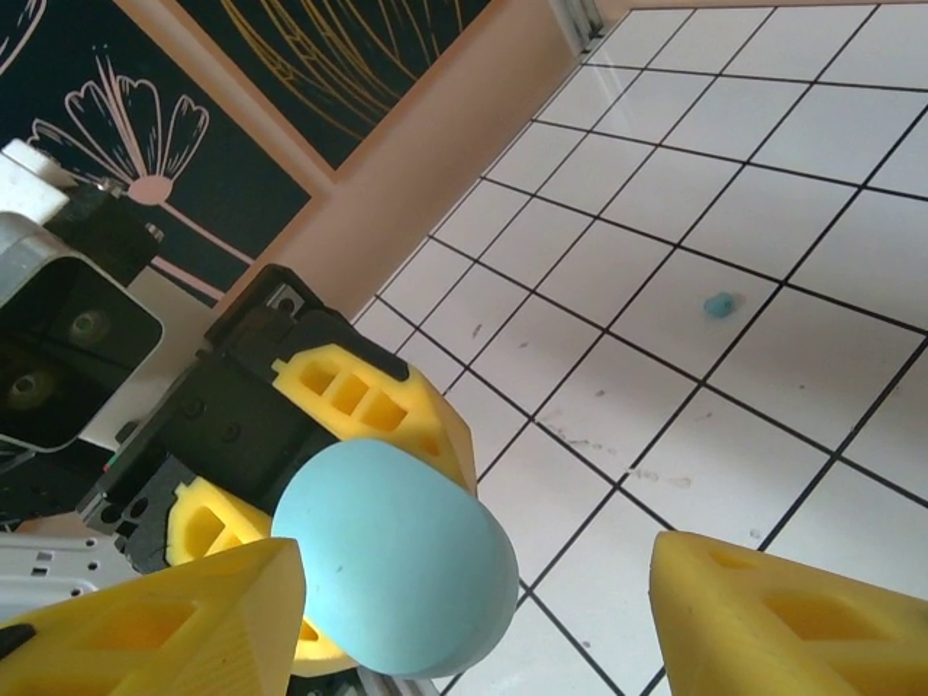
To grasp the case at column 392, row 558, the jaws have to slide left.
